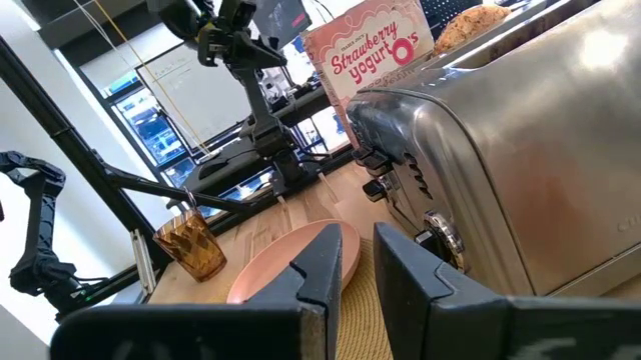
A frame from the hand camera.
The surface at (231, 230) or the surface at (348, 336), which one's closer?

the surface at (348, 336)

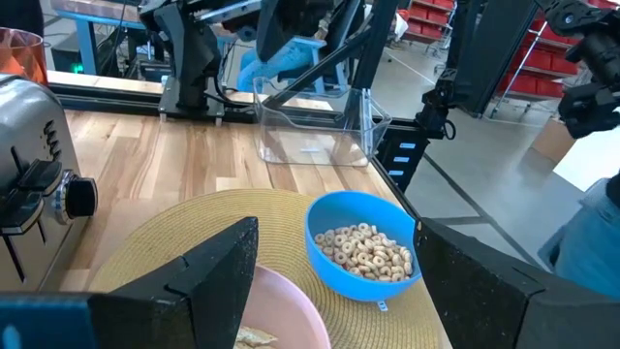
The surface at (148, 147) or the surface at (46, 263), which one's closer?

the surface at (46, 263)

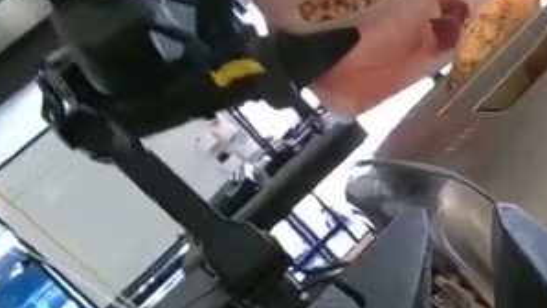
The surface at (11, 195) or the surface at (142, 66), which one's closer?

the surface at (142, 66)

